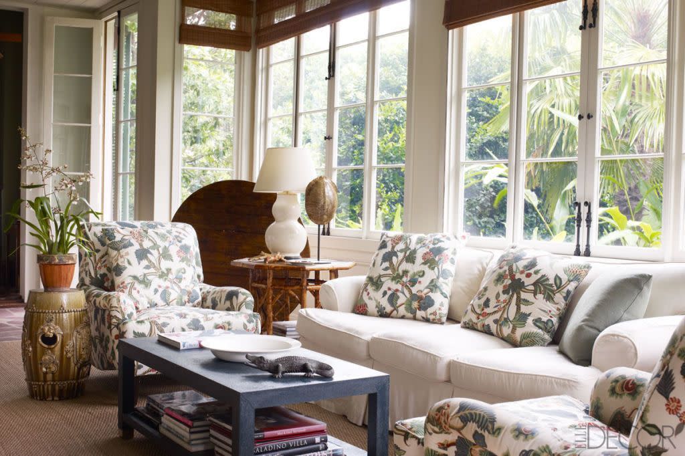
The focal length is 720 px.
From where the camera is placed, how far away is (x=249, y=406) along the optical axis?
7.14 ft

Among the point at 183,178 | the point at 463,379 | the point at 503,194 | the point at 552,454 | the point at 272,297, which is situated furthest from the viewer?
the point at 183,178

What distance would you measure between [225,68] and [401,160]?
2.22 meters

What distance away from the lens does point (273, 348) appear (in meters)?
2.71

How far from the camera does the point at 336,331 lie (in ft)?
11.4

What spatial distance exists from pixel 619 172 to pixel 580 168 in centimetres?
21

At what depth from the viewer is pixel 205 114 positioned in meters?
6.25

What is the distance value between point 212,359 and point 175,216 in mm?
3232

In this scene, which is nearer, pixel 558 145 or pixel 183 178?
pixel 558 145

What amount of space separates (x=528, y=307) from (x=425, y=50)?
6.94 ft

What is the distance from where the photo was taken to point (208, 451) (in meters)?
2.57

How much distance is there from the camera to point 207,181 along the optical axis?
6.27 metres

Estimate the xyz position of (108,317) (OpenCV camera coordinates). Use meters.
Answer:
(-1.15, 0.44, 3.56)

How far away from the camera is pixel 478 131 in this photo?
4348 mm

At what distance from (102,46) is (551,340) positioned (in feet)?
18.2

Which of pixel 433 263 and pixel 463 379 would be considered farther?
pixel 433 263

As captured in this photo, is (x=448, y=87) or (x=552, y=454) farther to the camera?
(x=448, y=87)

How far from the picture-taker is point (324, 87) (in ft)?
18.6

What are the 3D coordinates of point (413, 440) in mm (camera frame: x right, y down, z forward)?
(192, 579, 1969)

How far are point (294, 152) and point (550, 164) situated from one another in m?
1.57

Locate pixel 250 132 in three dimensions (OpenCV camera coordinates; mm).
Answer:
(-816, -846, 6422)

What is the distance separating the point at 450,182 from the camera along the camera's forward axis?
14.7 ft

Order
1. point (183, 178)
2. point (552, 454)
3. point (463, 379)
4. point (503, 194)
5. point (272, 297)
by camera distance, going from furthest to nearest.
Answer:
point (183, 178)
point (272, 297)
point (503, 194)
point (463, 379)
point (552, 454)
